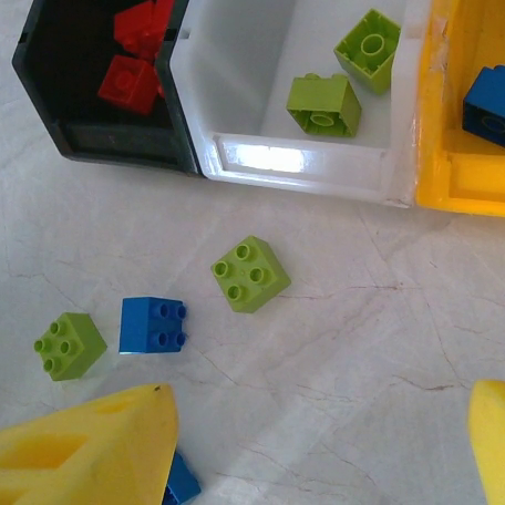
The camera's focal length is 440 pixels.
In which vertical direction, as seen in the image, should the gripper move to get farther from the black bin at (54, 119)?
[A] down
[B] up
A
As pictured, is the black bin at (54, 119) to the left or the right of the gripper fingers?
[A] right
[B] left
B
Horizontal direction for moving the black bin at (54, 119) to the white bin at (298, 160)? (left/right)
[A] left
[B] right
B
